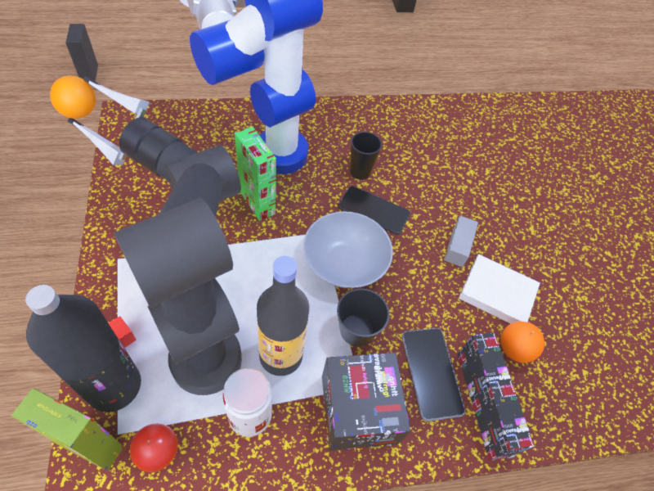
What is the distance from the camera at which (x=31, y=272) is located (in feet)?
5.785

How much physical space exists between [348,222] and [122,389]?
1.659 feet

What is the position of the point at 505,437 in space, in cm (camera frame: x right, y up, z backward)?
(26.7, -28.7, -75.1)

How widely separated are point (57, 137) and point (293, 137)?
152.1 centimetres

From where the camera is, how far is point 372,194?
108.5cm

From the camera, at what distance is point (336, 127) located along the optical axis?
1.200m

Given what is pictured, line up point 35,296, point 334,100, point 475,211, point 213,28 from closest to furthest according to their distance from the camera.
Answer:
1. point 35,296
2. point 213,28
3. point 475,211
4. point 334,100

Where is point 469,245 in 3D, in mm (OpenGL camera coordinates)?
(282, 1, -994)

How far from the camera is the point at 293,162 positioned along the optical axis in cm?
108.1

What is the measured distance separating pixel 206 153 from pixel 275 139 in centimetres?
24.4

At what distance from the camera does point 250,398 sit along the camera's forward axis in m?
0.698

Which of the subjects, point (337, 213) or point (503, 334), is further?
point (337, 213)

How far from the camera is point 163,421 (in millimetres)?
797

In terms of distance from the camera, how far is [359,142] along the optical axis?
108.6 centimetres

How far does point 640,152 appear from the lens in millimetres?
1249

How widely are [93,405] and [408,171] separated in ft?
2.551

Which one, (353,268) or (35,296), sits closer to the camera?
(35,296)
